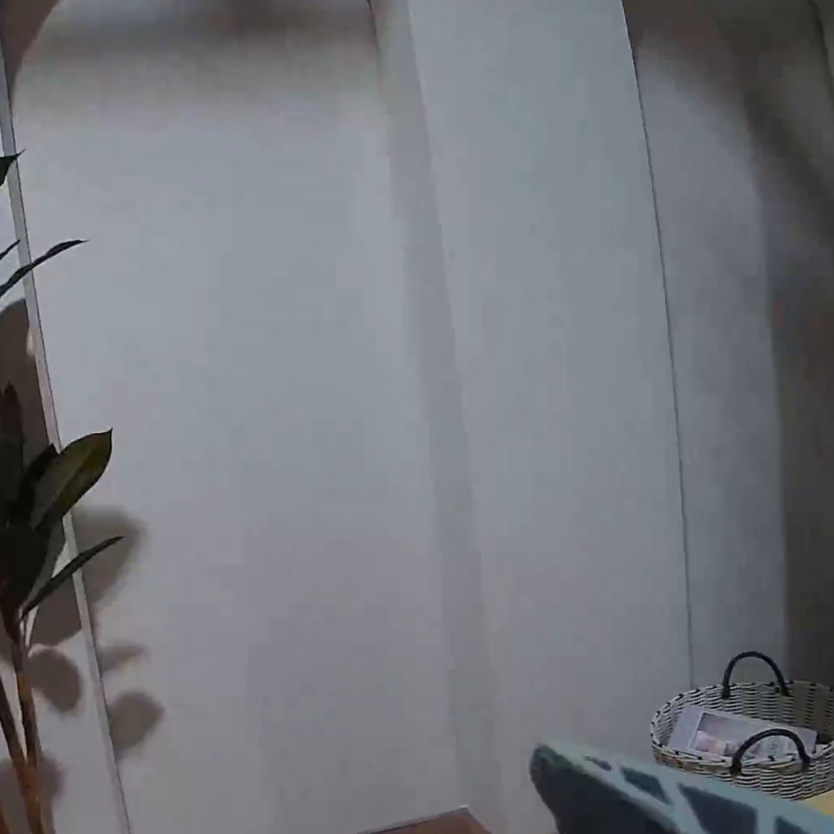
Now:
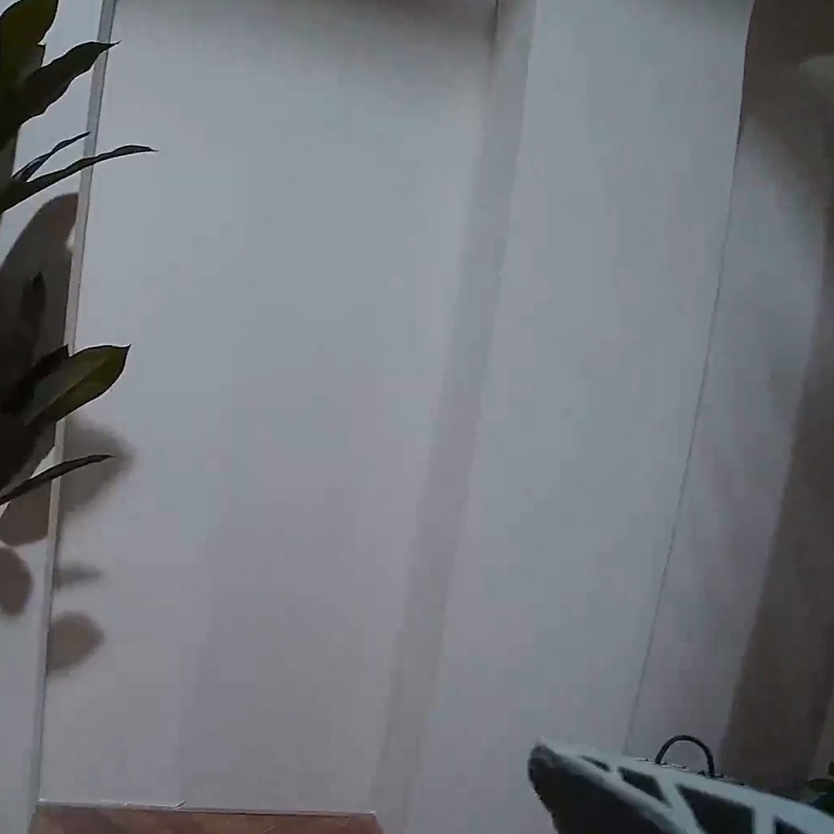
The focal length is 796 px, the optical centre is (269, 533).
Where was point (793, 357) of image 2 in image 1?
[749, 258]
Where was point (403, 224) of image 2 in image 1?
[338, 239]
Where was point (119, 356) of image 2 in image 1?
[104, 440]
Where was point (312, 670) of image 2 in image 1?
[368, 686]
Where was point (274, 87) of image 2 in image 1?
[181, 145]
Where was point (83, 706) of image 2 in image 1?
[160, 779]
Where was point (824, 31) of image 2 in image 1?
out of view
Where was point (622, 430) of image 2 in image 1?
[602, 376]
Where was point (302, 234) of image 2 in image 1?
[245, 276]
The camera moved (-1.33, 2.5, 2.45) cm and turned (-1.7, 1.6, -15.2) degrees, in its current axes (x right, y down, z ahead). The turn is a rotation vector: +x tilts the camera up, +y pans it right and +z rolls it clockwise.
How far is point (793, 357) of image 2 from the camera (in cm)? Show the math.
Same point in image 1: (749, 258)
Lens distortion: too large to triangulate
Depth by eye ≈ 186.3 cm
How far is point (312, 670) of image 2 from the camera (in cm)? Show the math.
Same point in image 1: (368, 686)
Lens distortion: small
Corrected for the turn = (368, 686) rotated by (1.7, -1.6, 15.2) degrees = (305, 679)
Parallax in y = 679 - 670 = 9 px, too small to triangulate
Depth by eye ≈ 180.8 cm
